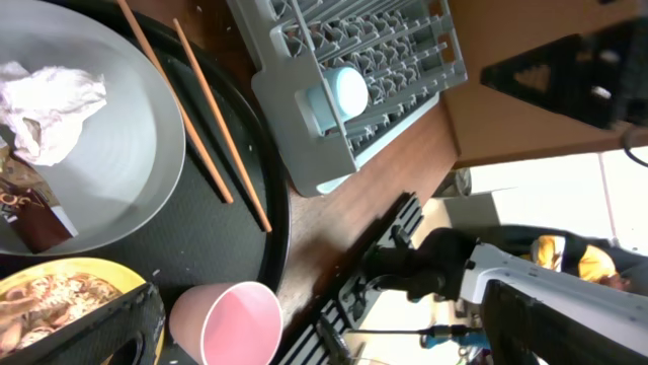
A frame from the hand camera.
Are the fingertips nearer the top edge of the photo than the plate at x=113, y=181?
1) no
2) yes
1)
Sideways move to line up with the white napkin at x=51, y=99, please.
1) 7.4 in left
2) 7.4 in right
1)
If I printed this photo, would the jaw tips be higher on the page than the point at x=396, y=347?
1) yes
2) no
1)
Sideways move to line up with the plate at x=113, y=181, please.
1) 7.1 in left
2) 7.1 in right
1)
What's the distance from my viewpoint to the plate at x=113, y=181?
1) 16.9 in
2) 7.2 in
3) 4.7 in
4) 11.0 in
4)
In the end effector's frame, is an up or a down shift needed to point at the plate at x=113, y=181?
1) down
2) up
1)
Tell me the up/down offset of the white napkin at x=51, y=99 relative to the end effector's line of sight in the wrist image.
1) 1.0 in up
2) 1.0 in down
1)
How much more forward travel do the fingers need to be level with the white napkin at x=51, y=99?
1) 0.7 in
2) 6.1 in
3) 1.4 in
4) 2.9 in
2)
